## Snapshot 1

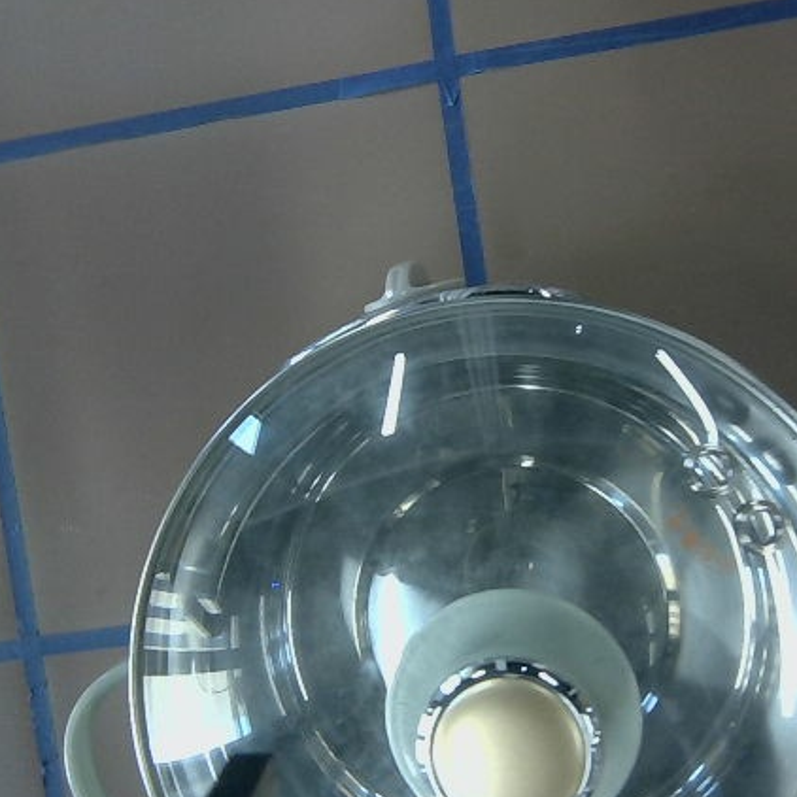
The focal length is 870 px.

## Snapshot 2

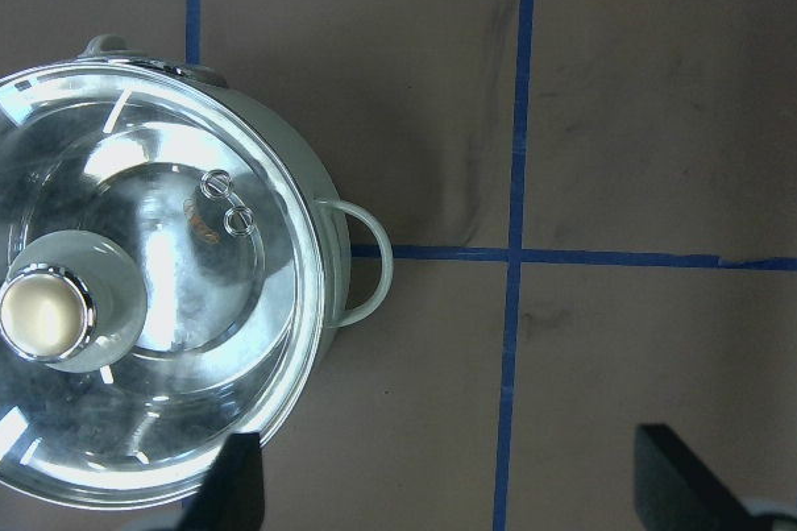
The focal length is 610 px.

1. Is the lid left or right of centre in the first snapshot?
Right.
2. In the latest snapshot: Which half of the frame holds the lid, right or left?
Left.
